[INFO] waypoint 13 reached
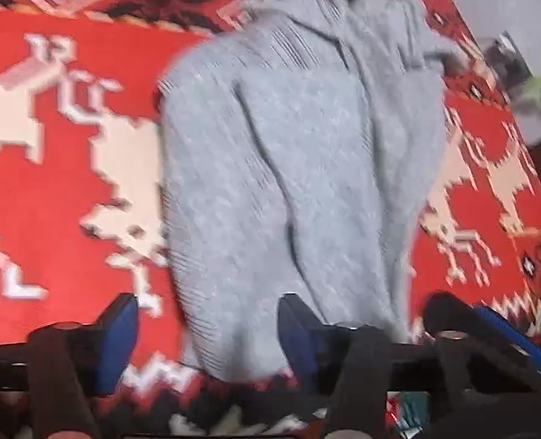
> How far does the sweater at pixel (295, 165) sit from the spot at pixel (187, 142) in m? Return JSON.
{"answer_m": 0.056}
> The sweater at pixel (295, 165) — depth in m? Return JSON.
{"answer_m": 0.242}
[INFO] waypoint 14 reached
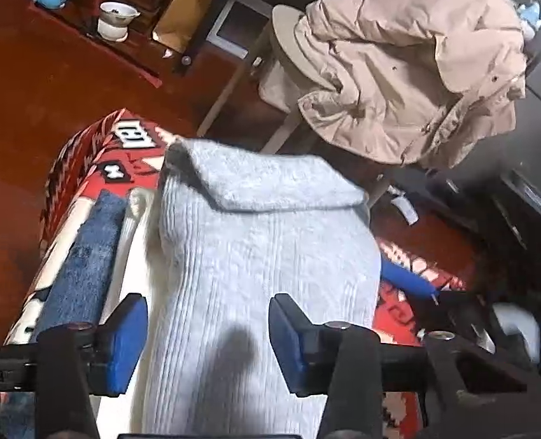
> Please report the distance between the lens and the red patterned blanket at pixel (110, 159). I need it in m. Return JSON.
{"answer_m": 0.353}
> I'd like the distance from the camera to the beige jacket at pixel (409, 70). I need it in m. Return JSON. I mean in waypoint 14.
{"answer_m": 0.937}
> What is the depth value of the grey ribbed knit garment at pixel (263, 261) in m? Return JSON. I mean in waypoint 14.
{"answer_m": 0.216}
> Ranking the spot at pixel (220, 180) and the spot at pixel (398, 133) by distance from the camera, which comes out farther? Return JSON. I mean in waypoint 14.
{"answer": "spot at pixel (398, 133)"}
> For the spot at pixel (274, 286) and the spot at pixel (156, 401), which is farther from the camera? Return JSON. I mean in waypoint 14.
{"answer": "spot at pixel (274, 286)"}
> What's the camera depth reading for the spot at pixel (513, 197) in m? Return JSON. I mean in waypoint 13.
{"answer_m": 0.425}
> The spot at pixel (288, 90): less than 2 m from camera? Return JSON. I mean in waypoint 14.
{"answer": true}
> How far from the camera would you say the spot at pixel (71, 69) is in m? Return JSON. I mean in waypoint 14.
{"answer_m": 1.178}
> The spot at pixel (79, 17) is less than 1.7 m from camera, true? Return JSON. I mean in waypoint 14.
{"answer": true}
